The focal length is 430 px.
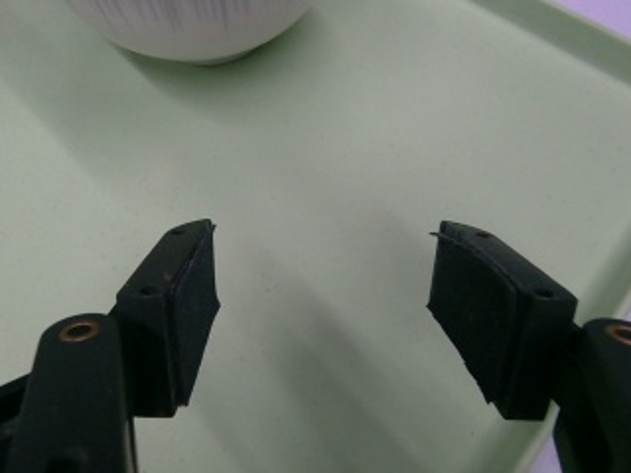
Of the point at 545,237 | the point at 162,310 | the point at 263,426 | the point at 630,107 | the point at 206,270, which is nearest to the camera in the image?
the point at 162,310

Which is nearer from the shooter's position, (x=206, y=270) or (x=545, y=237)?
(x=206, y=270)

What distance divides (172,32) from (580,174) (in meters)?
0.159

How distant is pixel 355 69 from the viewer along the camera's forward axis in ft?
0.615

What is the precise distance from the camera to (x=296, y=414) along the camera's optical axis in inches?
5.23

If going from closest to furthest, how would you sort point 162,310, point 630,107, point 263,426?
point 162,310
point 263,426
point 630,107

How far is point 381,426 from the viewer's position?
13.3 cm

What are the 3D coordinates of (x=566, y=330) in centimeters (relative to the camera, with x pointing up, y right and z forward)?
(-1.6, 4.2, 7.5)

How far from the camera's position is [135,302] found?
6.8cm

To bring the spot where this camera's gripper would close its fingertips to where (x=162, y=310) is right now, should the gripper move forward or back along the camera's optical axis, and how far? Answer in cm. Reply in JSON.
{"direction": "back", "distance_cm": 4.4}

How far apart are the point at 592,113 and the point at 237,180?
5.82 inches

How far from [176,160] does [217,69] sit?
4.8 cm

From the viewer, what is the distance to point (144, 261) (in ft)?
0.266

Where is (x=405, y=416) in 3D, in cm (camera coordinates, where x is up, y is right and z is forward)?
(-5.6, 2.8, 13.5)

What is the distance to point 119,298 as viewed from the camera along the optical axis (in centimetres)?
6.9

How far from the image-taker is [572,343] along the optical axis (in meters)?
0.073

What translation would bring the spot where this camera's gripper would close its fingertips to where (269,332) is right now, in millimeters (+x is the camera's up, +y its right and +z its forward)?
(-23, -17, 30)

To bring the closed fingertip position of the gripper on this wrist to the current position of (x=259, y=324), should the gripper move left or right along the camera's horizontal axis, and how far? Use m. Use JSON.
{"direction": "left", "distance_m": 0.020}

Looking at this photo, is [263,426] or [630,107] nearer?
[263,426]

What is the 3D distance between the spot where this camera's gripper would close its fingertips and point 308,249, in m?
0.042

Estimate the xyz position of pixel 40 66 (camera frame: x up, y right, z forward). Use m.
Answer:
(0.077, -0.124, 0.183)

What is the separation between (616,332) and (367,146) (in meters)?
0.116

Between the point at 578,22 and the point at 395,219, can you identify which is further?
the point at 578,22

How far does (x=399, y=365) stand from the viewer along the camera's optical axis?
14.0 cm

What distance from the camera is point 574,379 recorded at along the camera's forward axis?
0.070m

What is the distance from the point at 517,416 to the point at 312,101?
0.139m

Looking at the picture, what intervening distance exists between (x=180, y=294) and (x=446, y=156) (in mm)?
131
